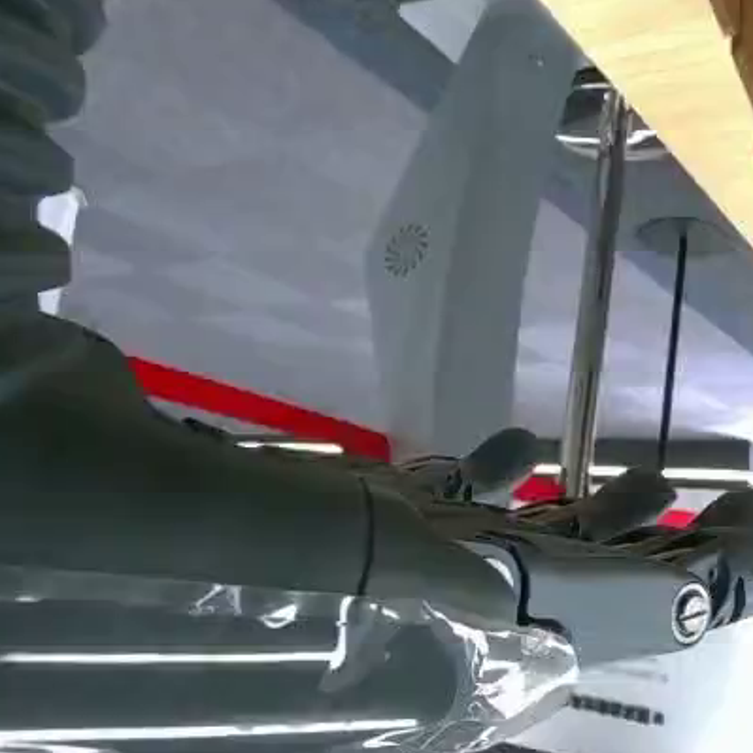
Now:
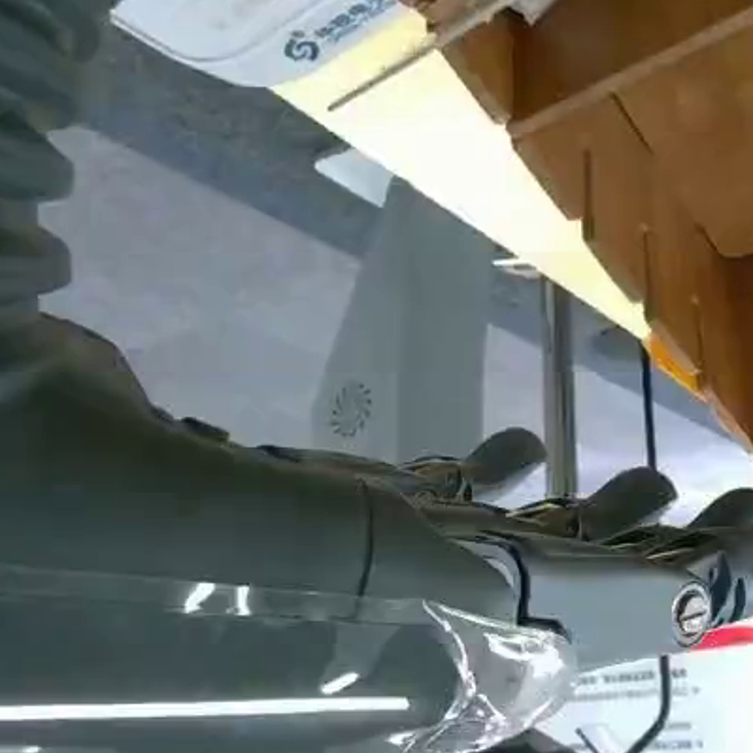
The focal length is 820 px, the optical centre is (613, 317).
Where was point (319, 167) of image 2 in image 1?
[403, 12]
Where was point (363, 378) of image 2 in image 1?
[421, 222]
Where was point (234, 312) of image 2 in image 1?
[298, 145]
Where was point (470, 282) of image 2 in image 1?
[532, 148]
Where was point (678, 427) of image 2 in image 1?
[702, 330]
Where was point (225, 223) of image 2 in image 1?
[303, 55]
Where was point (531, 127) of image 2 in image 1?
out of view
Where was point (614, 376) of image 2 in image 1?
[650, 269]
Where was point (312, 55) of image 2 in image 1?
out of view
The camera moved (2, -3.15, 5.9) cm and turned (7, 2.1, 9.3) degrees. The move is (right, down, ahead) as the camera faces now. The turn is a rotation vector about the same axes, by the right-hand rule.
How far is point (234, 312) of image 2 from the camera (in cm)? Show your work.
Match in image 1: (298, 145)
Lens distortion: small
Corrected for the turn = (298, 145) rotated by (-7, -2.1, -9.3) degrees = (252, 300)
Disparity in x = 252 - 234 = 18 px
Pixels from centre = 252 - 613 = -361 px
Depth = (focal length × move right - pixels from centre × move ahead) / disparity = (820 × 2 - (-361) × 5.9) / 18 = (1640 - (-2129.9)) / 18 = 3769.9 / 18 = 209.4 cm
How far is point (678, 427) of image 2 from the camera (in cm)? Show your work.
Match in image 1: (702, 330)
Lens distortion: small
Corrected for the turn = (702, 330) rotated by (-7, -2.1, -9.3) degrees = (681, 418)
Disparity in y = 418 - 427 = -9 px, too small to triangulate
Depth ≈ 326.2 cm
